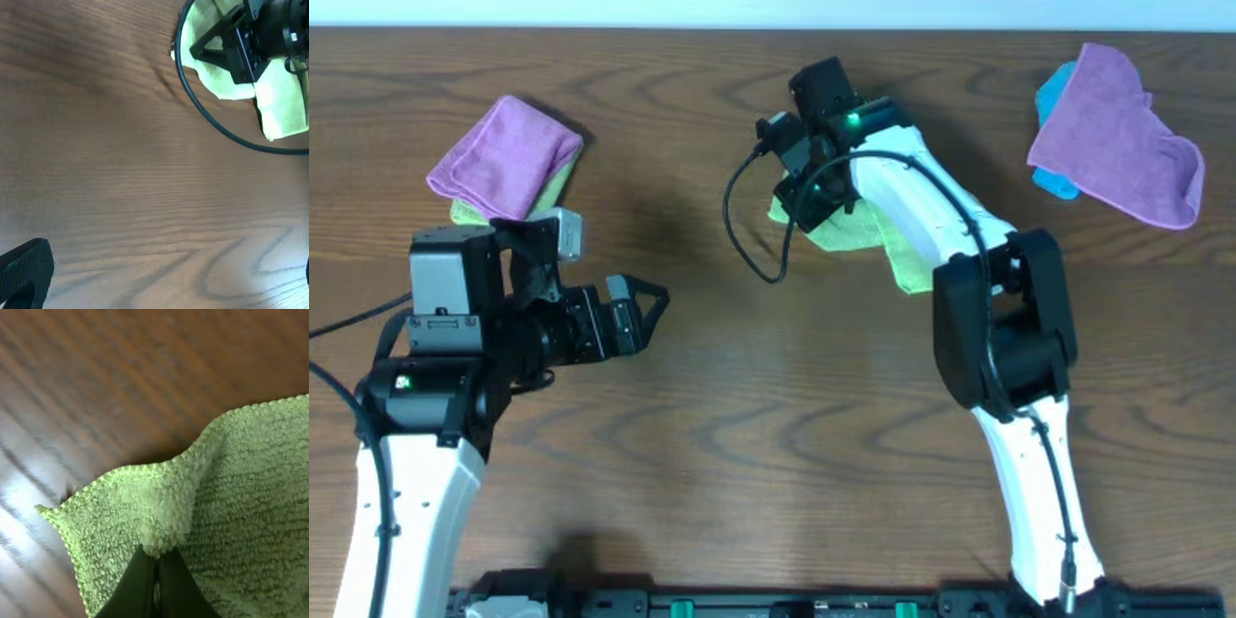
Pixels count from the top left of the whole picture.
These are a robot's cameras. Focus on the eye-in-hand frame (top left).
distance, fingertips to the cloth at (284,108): 408 mm.
